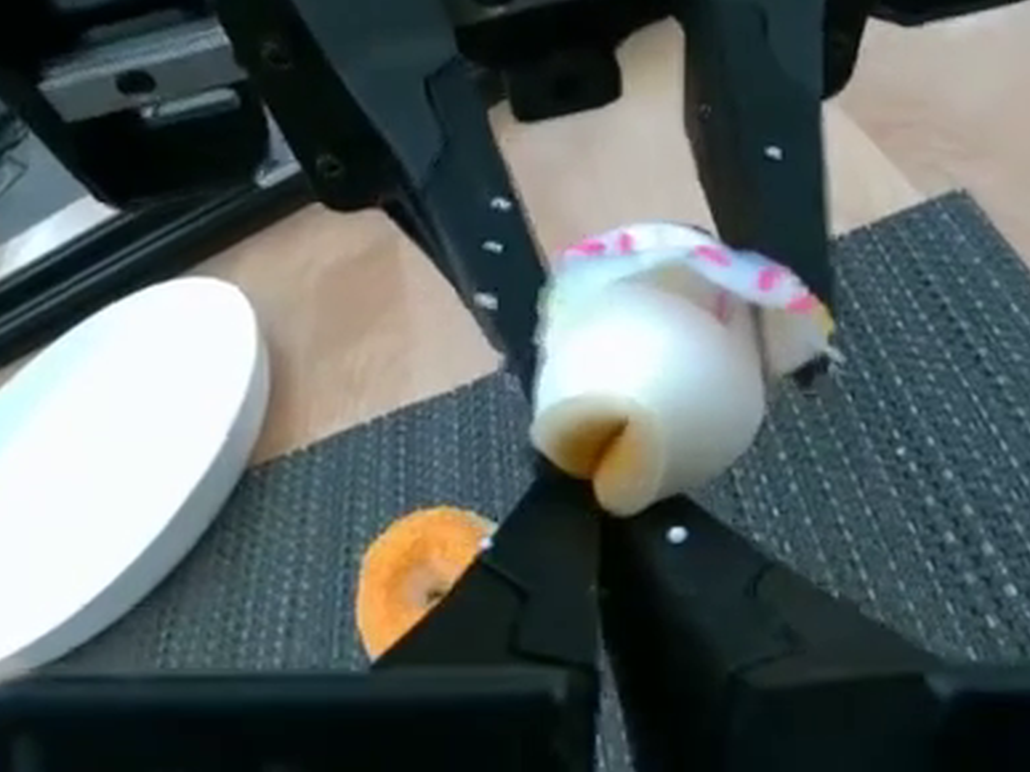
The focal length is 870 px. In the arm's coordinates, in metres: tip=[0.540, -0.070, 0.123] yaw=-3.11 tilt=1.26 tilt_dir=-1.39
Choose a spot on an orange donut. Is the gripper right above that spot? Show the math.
Orange donut: pixel (424, 549)
Where the gripper would land: (584, 479)
Gap right in the image: about -0.083 m
Gap up in the image: about 0.077 m, ignoring height (the point only appears below the landing spot because of the viewpoint)
Image right, in the arm's axes = (cos(yaw), sin(yaw)) = (cos(-3.11), sin(-3.11)) = (-1.000, -0.032)
Image up, in the arm's axes = (-sin(yaw), cos(yaw)) = (0.032, -1.000)
Move = gap right * image right + gap up * image up = -0.083 * (-1.000, -0.032) + 0.077 * (0.032, -1.000) = (0.085, -0.074) m
Goal = tip + move = (0.540, -0.070) + (0.085, -0.074) = (0.625, -0.144) m
Length of the move = sqrt(0.085^2 + (-0.074)^2) = 0.113 m
Lined up (within 0.02 m)? 0.113 >= 0.02, so no
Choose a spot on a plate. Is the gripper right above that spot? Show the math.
Plate: pixel (75, 491)
Where the gripper would land: (584, 479)
Gap right in the image: about -0.264 m
Gap up in the image: about 0.166 m
Image right, in the arm's axes = (cos(yaw), sin(yaw)) = (cos(-3.11), sin(-3.11)) = (-1.000, -0.032)
Image up, in the arm's axes = (-sin(yaw), cos(yaw)) = (0.032, -1.000)
Move = gap right * image right + gap up * image up = -0.264 * (-1.000, -0.032) + 0.166 * (0.032, -1.000) = (0.269, -0.158) m
Goal = tip + move = (0.540, -0.070) + (0.269, -0.158) = (0.809, -0.228) m
Length of the move = sqrt(0.269^2 + (-0.158)^2) = 0.312 m
Lined up (within 0.02 m)? 0.312 >= 0.02, so no
